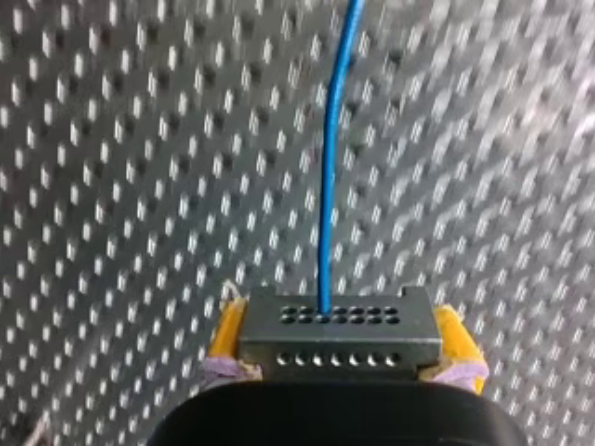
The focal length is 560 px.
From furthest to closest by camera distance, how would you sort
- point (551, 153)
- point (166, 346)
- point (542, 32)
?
point (166, 346) > point (551, 153) > point (542, 32)

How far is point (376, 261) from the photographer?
0.899ft

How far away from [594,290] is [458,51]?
0.14 m

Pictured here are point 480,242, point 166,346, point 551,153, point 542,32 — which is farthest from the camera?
point 166,346

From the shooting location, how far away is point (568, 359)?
29.2 centimetres

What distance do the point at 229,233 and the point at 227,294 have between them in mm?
35

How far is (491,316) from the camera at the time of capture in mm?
283

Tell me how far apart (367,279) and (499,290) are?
67 mm

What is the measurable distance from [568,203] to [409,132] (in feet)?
0.27

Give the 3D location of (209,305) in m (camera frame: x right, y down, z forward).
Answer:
(-0.046, 0.043, 0.293)

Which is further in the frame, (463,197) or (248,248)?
(248,248)

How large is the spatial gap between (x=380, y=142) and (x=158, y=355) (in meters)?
0.17

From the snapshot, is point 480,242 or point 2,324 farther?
point 2,324

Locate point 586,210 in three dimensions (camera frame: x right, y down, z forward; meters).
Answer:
(0.135, -0.006, 0.254)

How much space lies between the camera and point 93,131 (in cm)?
25.6

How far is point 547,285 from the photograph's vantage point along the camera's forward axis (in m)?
0.27

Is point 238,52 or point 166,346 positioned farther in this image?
point 166,346

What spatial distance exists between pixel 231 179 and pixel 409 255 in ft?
0.31

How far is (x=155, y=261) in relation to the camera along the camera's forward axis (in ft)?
0.93

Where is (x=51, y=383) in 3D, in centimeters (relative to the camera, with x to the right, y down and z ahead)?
(-13.8, 9.1, 32.4)

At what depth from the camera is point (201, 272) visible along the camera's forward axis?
0.932 feet

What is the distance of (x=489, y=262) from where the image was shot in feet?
0.89

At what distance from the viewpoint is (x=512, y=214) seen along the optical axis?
258 millimetres
